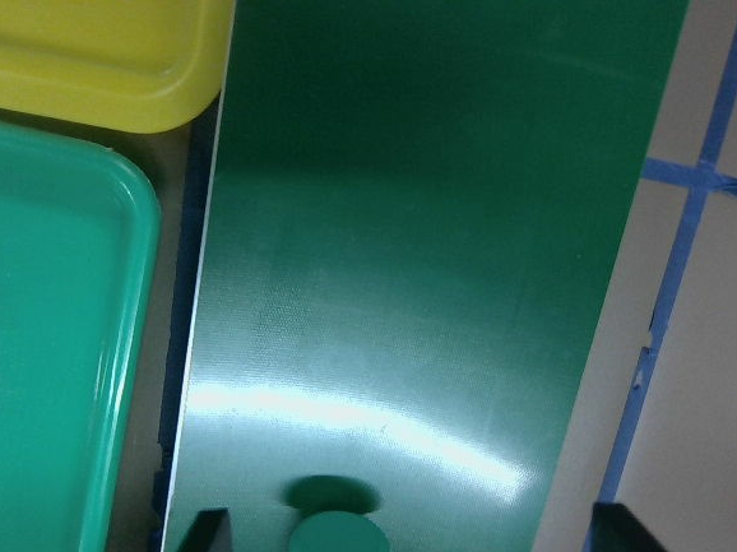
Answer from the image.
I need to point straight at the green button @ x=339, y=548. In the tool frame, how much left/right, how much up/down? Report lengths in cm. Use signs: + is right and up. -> -2.1, -4.0
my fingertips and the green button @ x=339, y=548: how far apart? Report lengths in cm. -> 7.6
